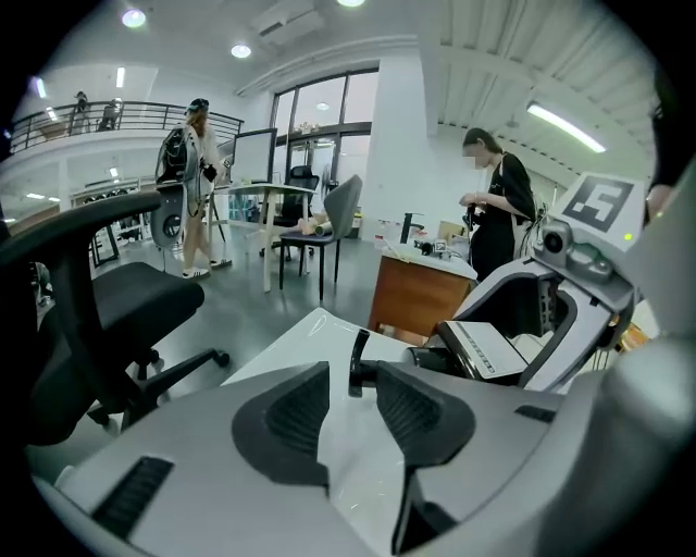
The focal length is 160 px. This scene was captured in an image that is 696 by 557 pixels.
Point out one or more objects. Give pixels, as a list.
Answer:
- pump spout (356, 366)

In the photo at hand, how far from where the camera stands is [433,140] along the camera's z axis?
238.7cm

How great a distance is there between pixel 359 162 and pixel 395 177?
1.02 meters

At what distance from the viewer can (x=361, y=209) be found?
3.38m

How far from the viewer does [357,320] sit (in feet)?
3.28

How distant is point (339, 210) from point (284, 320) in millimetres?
701

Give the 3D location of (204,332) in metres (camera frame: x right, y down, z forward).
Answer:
(-0.762, 0.263, 0.675)

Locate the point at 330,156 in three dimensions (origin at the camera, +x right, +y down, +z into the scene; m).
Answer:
(-0.507, -3.064, 3.411)

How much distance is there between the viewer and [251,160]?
3.192ft

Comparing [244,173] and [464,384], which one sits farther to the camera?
[244,173]

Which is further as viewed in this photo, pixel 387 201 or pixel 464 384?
pixel 387 201

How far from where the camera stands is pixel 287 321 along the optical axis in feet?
2.91

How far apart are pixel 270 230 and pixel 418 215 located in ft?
9.60

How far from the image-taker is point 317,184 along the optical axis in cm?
184.0

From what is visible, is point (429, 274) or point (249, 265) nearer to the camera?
point (429, 274)

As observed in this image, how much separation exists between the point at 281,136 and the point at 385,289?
17.868 ft

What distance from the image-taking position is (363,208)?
10.995 ft

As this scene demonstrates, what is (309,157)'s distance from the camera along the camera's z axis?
3570 millimetres
